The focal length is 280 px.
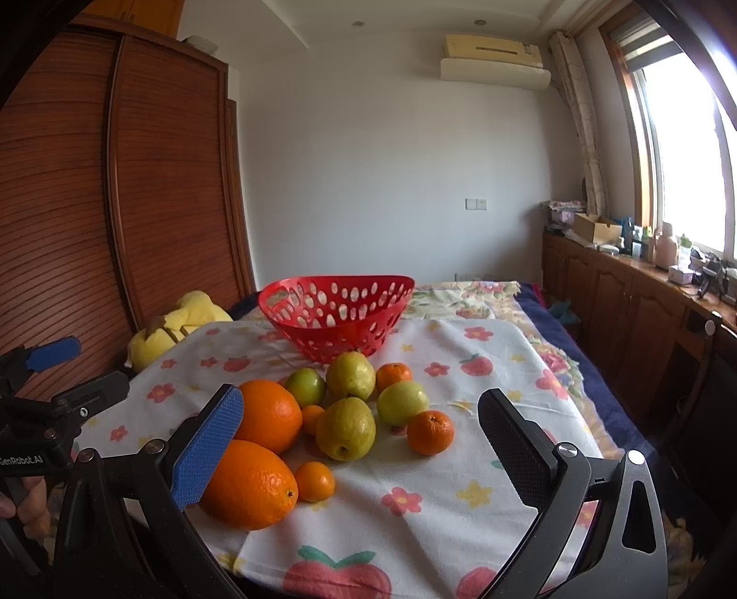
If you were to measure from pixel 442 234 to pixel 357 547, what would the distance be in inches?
85.08

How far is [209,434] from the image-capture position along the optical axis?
77 mm

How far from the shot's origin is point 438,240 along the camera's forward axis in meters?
2.117

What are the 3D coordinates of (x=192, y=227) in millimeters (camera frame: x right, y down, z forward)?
(-729, -333, 1037)

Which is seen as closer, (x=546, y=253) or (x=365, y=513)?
(x=365, y=513)

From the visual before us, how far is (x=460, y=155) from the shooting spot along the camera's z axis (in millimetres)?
1831

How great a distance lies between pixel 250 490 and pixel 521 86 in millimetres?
2609

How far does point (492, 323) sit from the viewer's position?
49.6cm

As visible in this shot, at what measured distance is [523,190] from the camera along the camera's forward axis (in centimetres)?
181.7

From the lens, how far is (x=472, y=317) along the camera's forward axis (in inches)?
45.02

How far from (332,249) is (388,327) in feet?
6.555

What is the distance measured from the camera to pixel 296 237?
232.0 centimetres

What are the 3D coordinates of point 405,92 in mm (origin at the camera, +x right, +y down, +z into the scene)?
(335, -1624, 1705)

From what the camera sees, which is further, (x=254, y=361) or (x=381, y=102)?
(x=381, y=102)

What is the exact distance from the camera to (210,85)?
0.944 meters

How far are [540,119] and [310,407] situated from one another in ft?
8.185

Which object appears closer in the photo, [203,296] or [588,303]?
[203,296]

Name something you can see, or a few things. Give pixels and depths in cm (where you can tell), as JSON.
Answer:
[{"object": "red basket", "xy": [336, 317]}, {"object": "cloth", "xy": [442, 497], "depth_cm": 19.7}, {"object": "fruits", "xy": [345, 427], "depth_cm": 23.1}]
